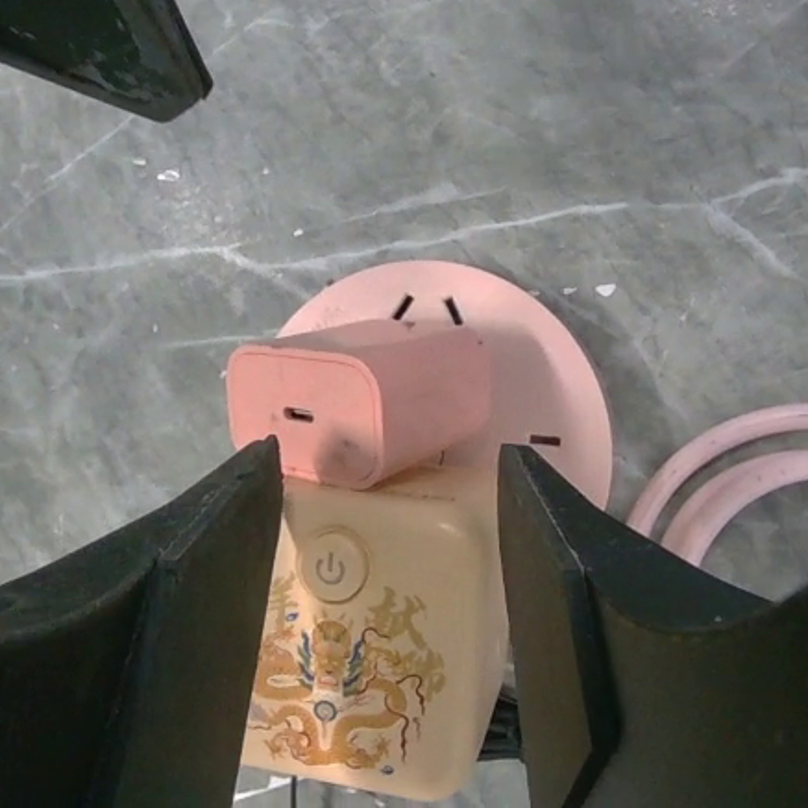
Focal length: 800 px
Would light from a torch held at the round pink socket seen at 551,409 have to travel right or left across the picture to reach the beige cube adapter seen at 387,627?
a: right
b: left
b

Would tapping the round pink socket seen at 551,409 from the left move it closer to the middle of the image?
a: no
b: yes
a

